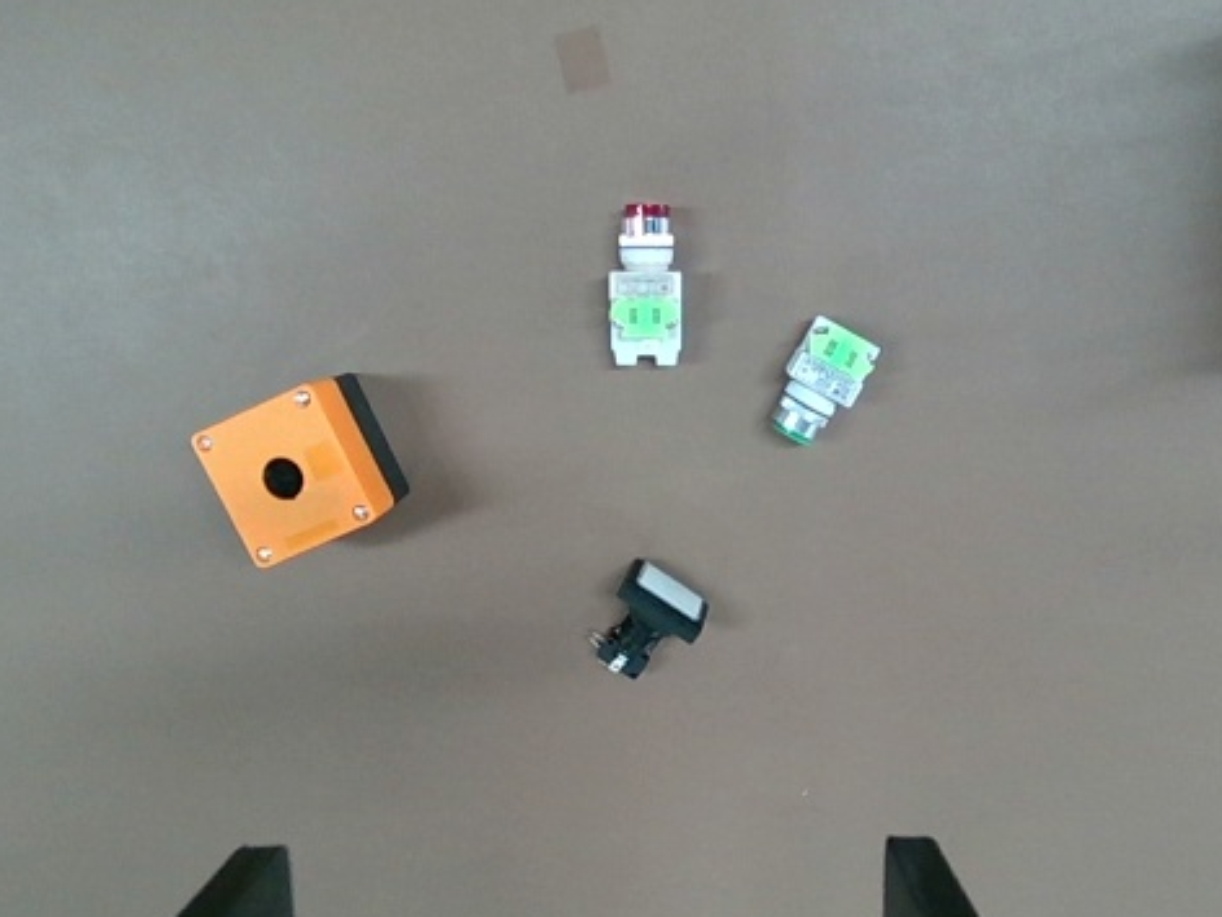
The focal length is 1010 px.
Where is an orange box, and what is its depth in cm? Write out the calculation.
Location: (301, 467)
Endpoints: (227, 505), (380, 431)
Span in the image = √((380 − 227)² + (505 − 431)²) = 170 px
True span ≈ 8.7 cm
Distance from the camera = focal length × true span ÷ span in the image = 1010 × 8.7 ÷ 170 = 51.7 cm
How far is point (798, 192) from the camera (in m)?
0.528
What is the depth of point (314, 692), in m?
0.604
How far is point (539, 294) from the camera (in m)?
0.546
